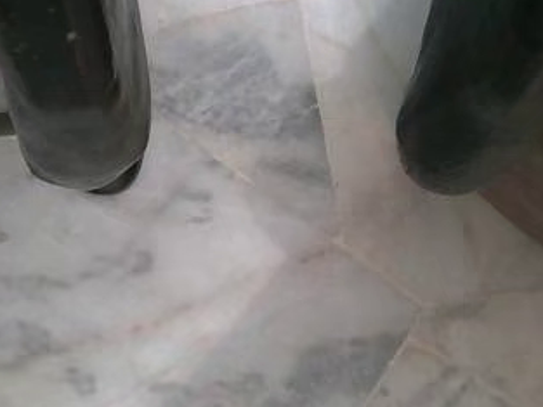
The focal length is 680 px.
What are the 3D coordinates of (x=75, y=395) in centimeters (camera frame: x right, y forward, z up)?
(-17.0, 59.0, -16.7)

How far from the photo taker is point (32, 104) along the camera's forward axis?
0.233 ft

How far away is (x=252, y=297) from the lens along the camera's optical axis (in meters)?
0.62

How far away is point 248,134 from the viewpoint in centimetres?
62.5

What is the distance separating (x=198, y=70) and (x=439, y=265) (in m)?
0.29

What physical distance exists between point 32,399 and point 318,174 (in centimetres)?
32.2

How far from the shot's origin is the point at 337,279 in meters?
0.64

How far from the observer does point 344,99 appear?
64.3 cm

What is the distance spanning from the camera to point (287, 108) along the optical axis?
63.3cm

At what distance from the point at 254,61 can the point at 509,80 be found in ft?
1.86

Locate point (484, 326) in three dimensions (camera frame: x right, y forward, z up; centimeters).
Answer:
(19.9, 66.5, -11.5)

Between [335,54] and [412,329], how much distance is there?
266 millimetres

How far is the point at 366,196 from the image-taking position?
25.40 inches

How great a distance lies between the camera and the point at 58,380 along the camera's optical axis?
1.928 ft

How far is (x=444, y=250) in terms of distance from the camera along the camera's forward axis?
2.163 feet

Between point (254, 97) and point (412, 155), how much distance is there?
53.4cm

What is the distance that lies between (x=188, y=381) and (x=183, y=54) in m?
0.29

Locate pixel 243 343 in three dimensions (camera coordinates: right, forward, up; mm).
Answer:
(-25, 619, -126)
